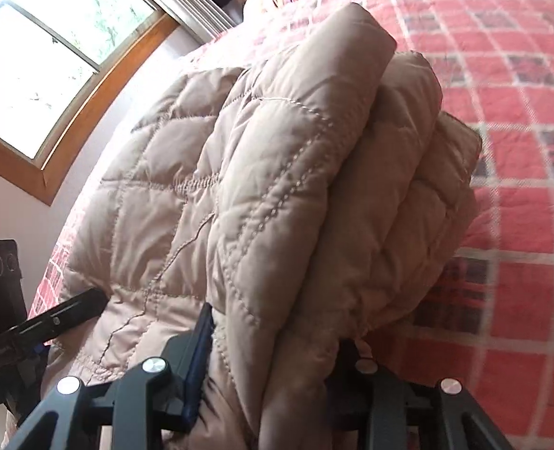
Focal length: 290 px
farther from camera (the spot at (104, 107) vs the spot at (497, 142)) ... spot at (104, 107)
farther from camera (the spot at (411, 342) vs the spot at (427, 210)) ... spot at (411, 342)
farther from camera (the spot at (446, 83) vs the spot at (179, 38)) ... spot at (179, 38)
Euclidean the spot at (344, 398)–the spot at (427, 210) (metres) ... 0.068
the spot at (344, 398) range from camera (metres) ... 0.066
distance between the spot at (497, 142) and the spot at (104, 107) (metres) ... 1.673
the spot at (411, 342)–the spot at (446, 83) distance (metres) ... 0.214
